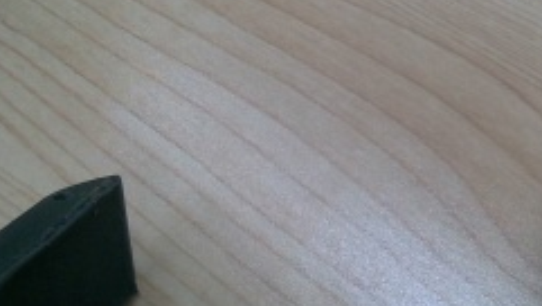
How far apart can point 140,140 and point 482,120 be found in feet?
0.255

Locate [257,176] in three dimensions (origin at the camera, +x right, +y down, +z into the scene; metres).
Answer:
(-0.003, 0.005, 0.107)

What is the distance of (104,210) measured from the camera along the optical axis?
0.261 feet

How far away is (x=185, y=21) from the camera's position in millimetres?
130

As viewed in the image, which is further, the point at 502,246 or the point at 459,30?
the point at 459,30

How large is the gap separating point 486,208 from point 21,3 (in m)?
0.128

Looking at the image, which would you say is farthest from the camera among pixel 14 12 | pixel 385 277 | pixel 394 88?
pixel 14 12

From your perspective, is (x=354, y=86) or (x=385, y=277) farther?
(x=354, y=86)

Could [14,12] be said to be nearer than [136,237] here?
No

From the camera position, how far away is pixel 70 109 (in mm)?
120

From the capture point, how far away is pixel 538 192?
0.098 meters

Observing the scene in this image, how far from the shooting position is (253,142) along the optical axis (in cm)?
11.1

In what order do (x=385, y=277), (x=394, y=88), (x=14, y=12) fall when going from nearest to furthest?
(x=385, y=277) → (x=394, y=88) → (x=14, y=12)

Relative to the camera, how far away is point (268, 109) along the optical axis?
11.5 cm

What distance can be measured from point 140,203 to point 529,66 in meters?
0.096

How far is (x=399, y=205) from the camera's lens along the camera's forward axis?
0.100m

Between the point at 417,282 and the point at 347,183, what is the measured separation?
0.99 inches

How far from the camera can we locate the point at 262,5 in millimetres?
130

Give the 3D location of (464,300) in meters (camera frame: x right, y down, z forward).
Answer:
(0.037, 0.028, 0.090)

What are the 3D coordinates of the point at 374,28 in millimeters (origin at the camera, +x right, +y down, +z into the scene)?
(27, -32, 123)

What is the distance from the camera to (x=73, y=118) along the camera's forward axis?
4.66 inches
